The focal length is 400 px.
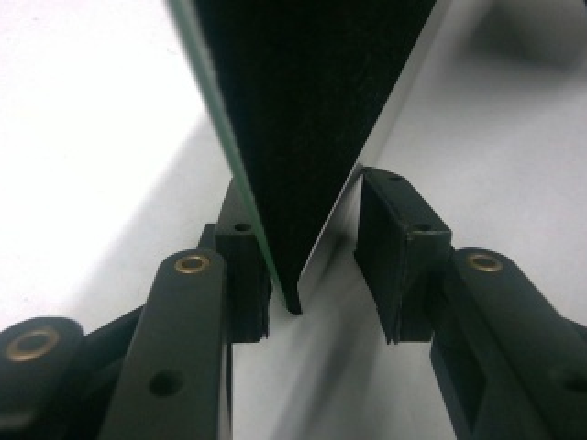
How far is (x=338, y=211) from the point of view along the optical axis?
110 millimetres

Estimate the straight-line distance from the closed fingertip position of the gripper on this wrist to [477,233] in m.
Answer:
0.047

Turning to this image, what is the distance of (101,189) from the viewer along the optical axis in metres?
0.129

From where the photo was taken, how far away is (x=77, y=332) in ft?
0.188

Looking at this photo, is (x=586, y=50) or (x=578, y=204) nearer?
(x=578, y=204)

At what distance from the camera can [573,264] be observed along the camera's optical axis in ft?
0.338

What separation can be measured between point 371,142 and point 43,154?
0.373 ft

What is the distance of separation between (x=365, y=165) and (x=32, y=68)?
0.141 m

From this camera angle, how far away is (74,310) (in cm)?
11.1

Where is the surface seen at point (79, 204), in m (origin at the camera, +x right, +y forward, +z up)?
(-0.069, 0.128, 0.005)

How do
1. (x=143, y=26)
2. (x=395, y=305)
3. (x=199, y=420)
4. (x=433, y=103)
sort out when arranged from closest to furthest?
1. (x=199, y=420)
2. (x=395, y=305)
3. (x=433, y=103)
4. (x=143, y=26)

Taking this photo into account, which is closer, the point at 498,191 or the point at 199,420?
the point at 199,420

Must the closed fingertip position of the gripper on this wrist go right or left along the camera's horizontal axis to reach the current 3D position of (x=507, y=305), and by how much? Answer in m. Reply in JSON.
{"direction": "right", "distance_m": 0.029}

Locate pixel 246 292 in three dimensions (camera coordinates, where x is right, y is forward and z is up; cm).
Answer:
(-0.9, 8.0, -1.5)

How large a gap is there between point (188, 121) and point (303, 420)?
0.101 m

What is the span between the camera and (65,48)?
16.4cm

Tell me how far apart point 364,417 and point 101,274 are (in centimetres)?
8.2

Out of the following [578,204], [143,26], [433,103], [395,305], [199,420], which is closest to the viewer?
[199,420]

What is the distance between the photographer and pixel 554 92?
0.129 meters

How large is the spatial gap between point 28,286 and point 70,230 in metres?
0.020

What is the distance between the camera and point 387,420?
0.091m

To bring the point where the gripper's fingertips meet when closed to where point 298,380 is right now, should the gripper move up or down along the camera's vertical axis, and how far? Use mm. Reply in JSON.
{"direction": "down", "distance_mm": 44}

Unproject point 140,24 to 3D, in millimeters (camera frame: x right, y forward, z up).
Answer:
(-64, 166, 82)

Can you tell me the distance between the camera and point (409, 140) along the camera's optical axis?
0.414 feet

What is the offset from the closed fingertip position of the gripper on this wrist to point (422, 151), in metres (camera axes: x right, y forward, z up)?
(0.036, 0.016, 0.017)

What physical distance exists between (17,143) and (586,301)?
0.606 ft

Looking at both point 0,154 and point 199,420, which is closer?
point 199,420
